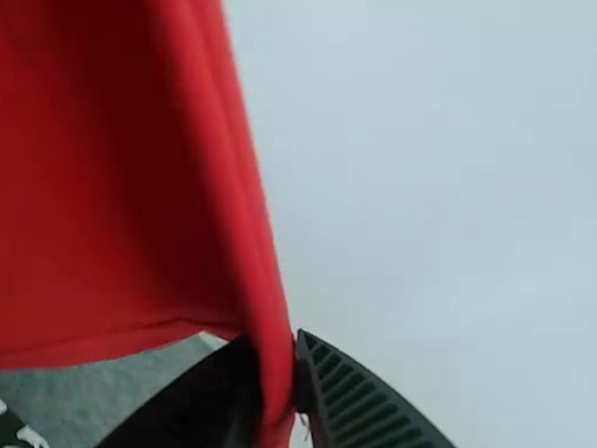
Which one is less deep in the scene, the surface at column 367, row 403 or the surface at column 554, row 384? the surface at column 367, row 403
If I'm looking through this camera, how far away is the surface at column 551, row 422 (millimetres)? around 479 mm
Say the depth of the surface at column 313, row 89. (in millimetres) around 445 mm
